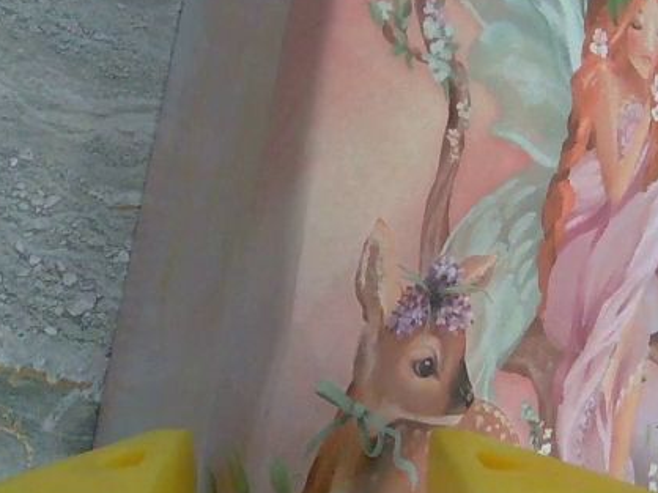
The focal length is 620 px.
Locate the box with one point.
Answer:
[263, 134]

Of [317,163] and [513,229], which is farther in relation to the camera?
[513,229]

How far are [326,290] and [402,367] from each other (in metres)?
0.020

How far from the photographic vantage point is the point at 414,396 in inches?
4.03

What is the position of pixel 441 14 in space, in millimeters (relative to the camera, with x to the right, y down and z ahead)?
(18, -37, 100)

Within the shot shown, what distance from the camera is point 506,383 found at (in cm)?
11.5

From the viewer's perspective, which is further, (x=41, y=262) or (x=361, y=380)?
(x=41, y=262)

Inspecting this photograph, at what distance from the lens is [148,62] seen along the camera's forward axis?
0.159 meters

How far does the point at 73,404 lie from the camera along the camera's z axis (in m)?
0.155

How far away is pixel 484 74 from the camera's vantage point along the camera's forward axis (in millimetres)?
106

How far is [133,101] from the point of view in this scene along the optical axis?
6.22 inches

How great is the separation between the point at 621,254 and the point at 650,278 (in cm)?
1.3

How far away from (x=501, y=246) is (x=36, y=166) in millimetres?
109

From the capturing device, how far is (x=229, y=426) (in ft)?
0.298

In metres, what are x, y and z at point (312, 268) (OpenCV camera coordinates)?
(-0.002, 0.003, 0.089)

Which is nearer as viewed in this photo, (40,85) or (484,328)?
(484,328)

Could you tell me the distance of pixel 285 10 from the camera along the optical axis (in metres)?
0.100

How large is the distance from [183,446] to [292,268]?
0.029 meters
